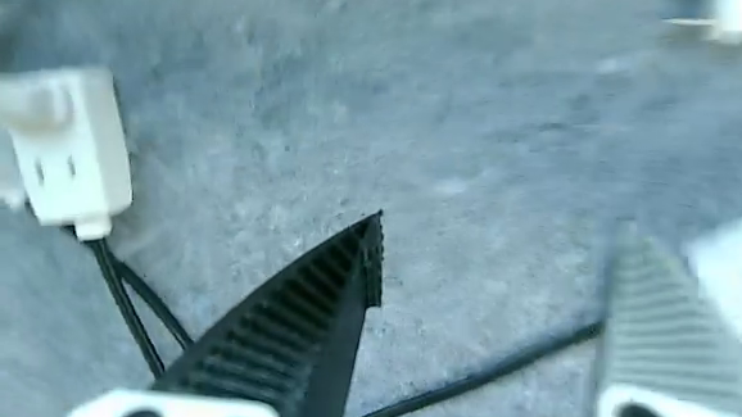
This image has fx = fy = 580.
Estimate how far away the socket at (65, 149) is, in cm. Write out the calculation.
Real size ≈ 5.8 cm
Endpoints: (51, 70), (82, 239)
Size in pixels = √((82 − 51)² + (239 − 70)²) = 172 px
Distance = focal length × real size ÷ size in pixels = 580 × 5.8 ÷ 172 = 19.6 cm
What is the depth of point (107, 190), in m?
0.19
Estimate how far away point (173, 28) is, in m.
0.20
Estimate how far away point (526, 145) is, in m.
0.18
